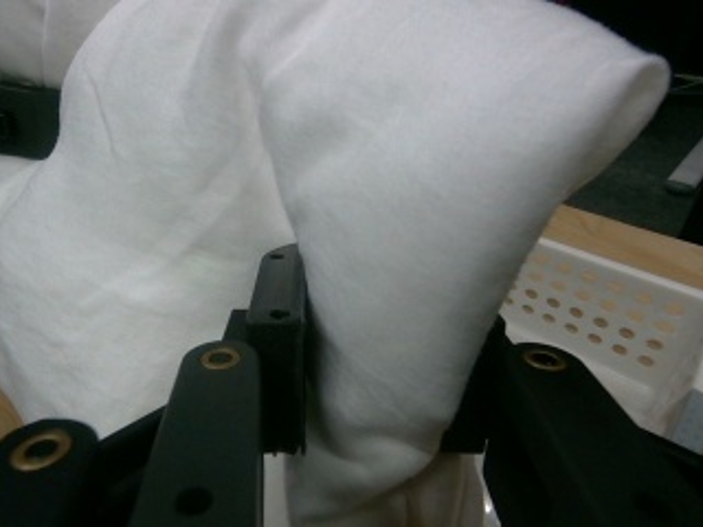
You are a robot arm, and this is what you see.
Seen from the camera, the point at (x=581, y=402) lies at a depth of 66 mm.
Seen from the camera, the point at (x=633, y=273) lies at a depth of 289 mm.
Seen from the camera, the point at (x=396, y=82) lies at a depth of 71 mm.
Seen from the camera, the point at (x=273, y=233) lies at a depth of 105 mm.
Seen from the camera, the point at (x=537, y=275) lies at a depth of 330 mm.
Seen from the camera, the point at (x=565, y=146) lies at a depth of 57 mm.
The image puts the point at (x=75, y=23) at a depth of 138 mm.
